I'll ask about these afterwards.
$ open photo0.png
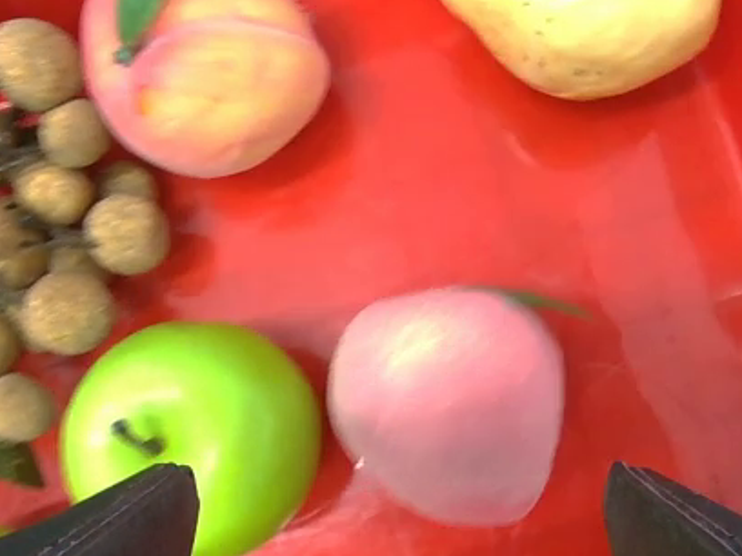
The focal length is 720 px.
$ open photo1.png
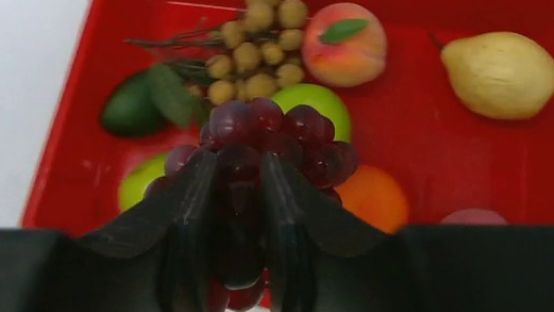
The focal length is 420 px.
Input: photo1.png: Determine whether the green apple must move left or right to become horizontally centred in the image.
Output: Right.
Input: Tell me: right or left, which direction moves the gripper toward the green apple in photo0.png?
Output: Left.
